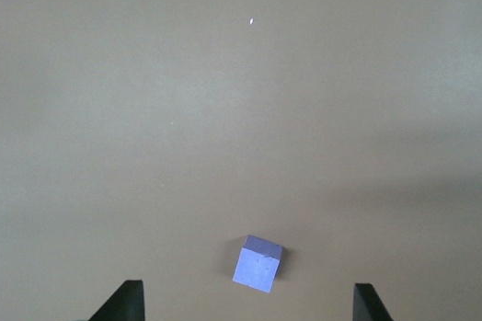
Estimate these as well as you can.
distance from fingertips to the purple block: 397mm
